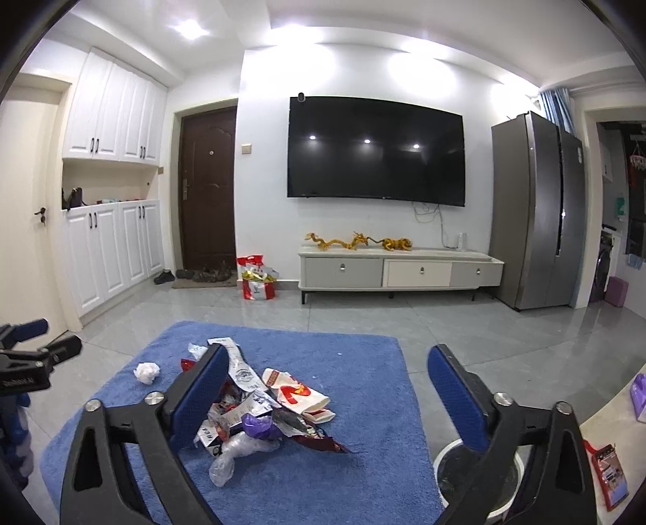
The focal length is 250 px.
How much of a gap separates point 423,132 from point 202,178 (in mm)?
2401

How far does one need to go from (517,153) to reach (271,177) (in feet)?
7.105

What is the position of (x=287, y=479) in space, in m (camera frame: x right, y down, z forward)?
(-0.051, 0.254, 0.230)

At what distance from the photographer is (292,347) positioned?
0.531m

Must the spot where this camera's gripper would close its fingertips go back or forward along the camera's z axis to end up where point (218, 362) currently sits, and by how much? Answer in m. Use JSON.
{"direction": "back", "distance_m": 0.032}

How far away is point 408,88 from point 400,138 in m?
0.556

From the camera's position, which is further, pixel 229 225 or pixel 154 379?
pixel 229 225

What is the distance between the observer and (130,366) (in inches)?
15.48

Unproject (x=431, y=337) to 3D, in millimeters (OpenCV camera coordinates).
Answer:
(644, 386, 1429)

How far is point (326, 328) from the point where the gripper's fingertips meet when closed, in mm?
1476

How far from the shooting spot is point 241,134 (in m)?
1.822

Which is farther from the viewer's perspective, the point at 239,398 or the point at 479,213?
the point at 479,213

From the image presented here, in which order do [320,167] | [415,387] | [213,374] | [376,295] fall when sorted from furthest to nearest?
[376,295], [320,167], [415,387], [213,374]

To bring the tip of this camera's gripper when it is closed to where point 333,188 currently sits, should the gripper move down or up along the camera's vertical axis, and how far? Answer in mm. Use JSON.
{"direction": "up", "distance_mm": 727}

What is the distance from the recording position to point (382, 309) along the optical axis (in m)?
1.852

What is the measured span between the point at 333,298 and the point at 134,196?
247.3cm

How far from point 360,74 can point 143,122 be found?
88.03 inches

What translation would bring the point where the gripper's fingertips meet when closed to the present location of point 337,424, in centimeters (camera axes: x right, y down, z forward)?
(1.3, 18.7, 19.7)

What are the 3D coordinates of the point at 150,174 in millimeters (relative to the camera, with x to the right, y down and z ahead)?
(-2081, -1187, 2195)

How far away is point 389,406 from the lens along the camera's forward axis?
0.357m

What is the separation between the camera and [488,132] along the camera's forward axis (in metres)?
1.771

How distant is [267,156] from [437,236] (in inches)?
64.54

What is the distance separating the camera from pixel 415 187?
6.250ft

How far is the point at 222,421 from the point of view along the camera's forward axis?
26.5 centimetres

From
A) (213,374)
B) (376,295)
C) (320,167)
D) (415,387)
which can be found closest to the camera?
(213,374)

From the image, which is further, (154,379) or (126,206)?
(126,206)

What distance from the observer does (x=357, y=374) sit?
0.442m
